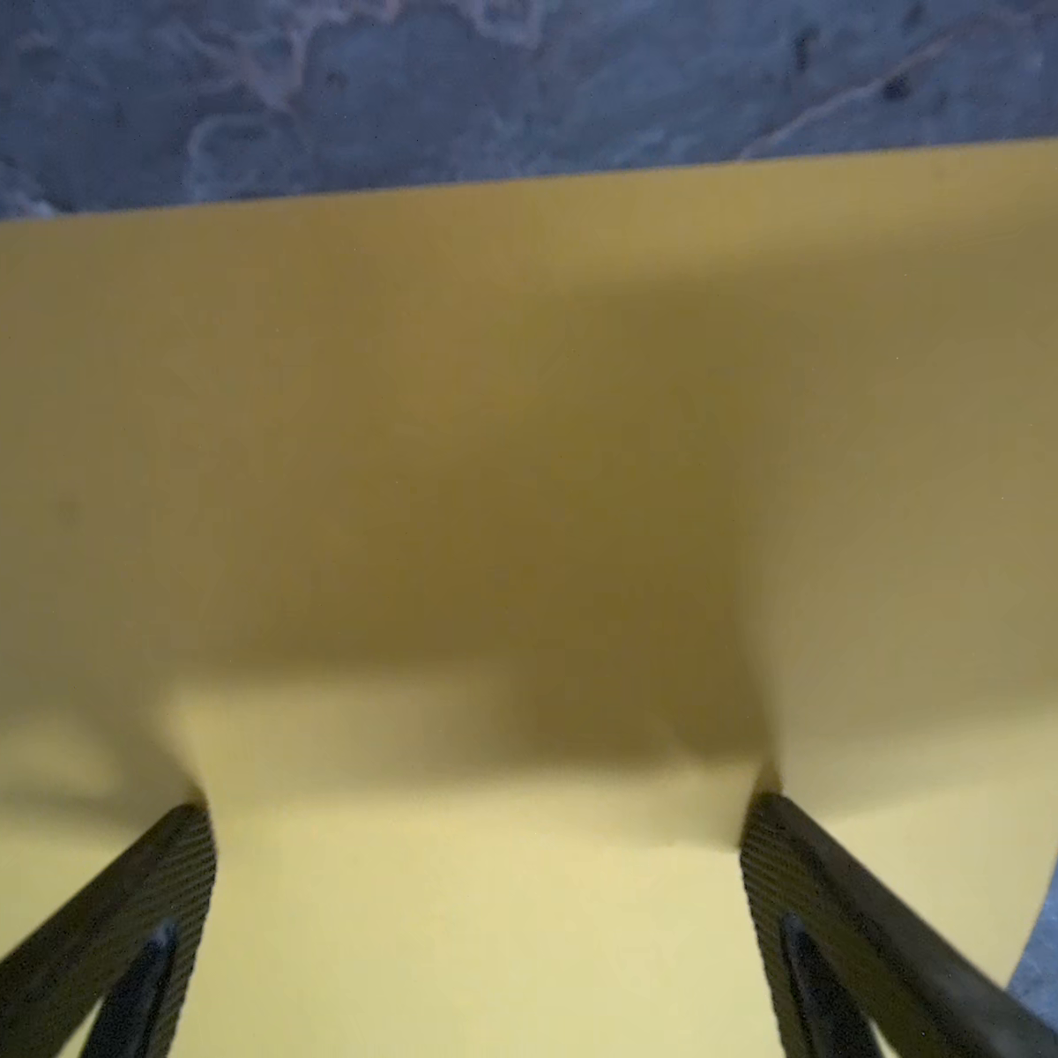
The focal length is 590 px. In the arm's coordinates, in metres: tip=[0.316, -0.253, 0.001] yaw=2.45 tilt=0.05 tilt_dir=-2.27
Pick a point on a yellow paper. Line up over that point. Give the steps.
Yellow paper: pixel (465, 516)
Where the gripper would land: (473, 845)
Error right in the picture ≈ 0.000 m
Error up in the picture ≈ 0.055 m
Picture right, in the arm's axes = (cos(yaw), sin(yaw)) = (cos(2.45), sin(2.45)) = (-0.770, 0.638)
Picture up, in the arm's axes = (-sin(yaw), cos(yaw)) = (-0.638, -0.770)
Move = error right · picture right + error up · picture up = 0.000 · (-0.770, 0.638) + 0.055 · (-0.638, -0.770) = (-0.035, -0.042) m
Goal = tip + move = (0.316, -0.253) + (-0.035, -0.042) = (0.281, -0.295) m
Distance to move = √((-0.035)² + (-0.042)²) = 0.055 m
Already lined up (within 0.02 m)? 0.055 ≥ 0.02, so no
